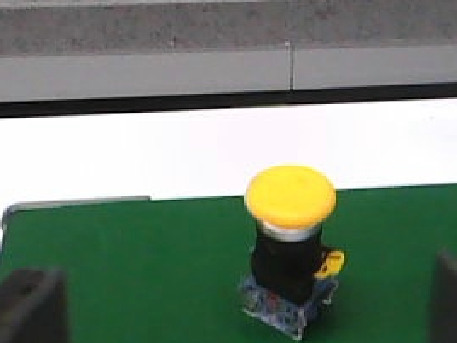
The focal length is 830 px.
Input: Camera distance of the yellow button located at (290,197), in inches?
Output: 13.7
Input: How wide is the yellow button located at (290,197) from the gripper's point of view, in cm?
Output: 3.8
